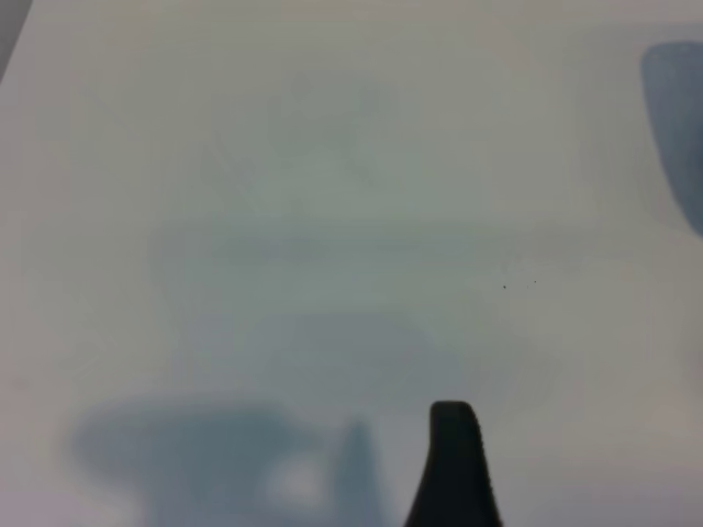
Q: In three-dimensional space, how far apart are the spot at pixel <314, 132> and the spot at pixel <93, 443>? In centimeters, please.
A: 24 centimeters.
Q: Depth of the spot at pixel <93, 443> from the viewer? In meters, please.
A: 0.30 meters.
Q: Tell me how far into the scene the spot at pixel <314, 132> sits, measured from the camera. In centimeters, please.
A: 40 centimeters.
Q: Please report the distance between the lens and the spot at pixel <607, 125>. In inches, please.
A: 16 inches.
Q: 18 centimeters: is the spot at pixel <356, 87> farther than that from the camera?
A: Yes.
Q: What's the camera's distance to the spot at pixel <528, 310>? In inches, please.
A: 13 inches.
